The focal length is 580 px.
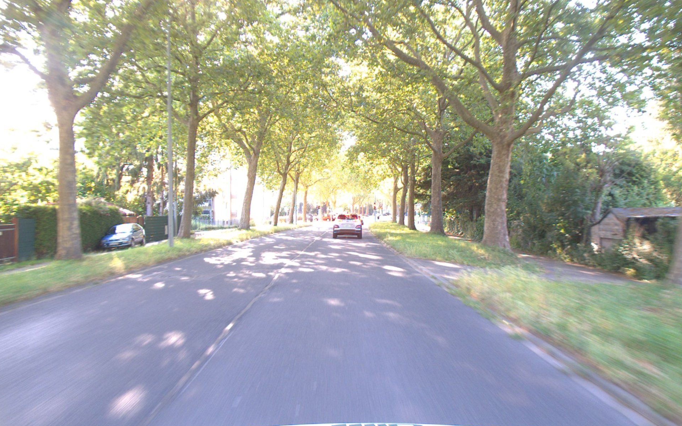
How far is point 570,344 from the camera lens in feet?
21.6

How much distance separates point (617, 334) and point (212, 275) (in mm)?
10693

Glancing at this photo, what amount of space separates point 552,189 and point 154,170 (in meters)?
30.0

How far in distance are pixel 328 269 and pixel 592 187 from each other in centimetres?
1645

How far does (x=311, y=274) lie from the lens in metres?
15.1

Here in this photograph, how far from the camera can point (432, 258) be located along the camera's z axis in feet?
65.5

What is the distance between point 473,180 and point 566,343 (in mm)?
40733

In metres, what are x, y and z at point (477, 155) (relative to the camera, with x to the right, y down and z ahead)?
(10.75, -4.36, 45.47)

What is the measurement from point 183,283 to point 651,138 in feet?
74.7

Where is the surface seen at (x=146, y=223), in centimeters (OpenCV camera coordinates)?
(-1387, 70, 4132)

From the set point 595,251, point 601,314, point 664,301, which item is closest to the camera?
point 601,314

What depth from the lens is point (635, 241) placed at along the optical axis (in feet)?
70.9

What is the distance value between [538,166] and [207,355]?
30.6 metres

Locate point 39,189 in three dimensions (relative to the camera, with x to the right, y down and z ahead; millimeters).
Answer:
(-15315, -1151, 29424)

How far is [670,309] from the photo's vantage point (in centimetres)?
848

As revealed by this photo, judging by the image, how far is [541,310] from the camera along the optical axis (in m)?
8.45

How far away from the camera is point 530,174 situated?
34.3m

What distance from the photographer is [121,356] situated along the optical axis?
6.43 meters

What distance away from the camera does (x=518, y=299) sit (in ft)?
28.9

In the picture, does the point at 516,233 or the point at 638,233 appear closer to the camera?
the point at 638,233

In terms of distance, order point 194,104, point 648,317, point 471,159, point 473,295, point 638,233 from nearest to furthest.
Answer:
point 648,317
point 473,295
point 638,233
point 194,104
point 471,159

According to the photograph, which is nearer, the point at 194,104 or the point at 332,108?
the point at 194,104

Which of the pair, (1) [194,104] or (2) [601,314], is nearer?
(2) [601,314]
